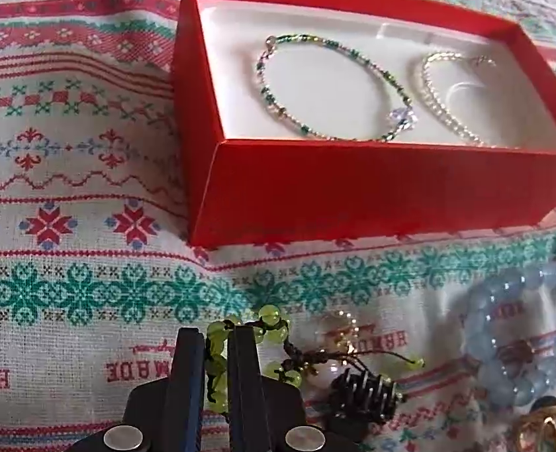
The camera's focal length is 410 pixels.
Q1. How far does the spot at <329, 66> lie from the point of view of this shot?
A1. 191 mm

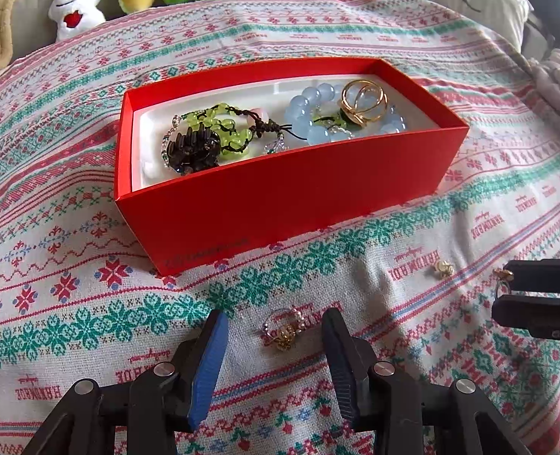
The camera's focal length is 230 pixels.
Q2. How far does the spot at <225, 184> lie from the point of view of this shot?
A2. 97 mm

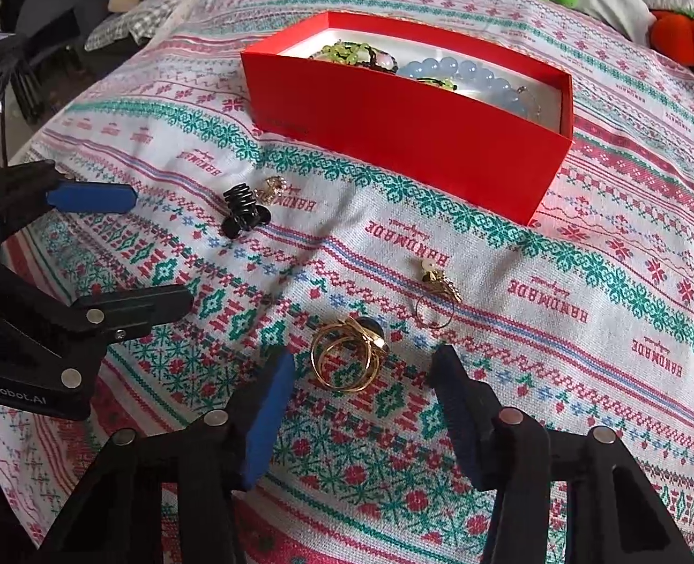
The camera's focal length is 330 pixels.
Q3. How far does the spot at <373, 2> lie from the point of view of this shot?
A3. 311 mm

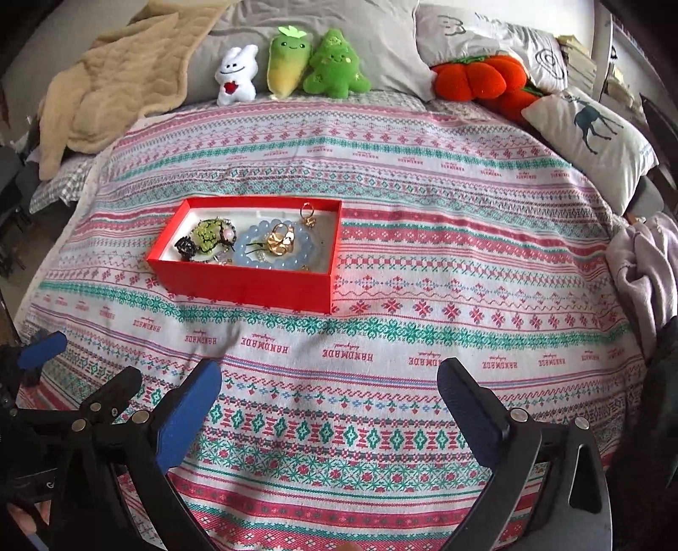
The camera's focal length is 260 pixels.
Q4. How far does the spot at <490, 285> lie from the point of view of this shot?
A4. 239 mm

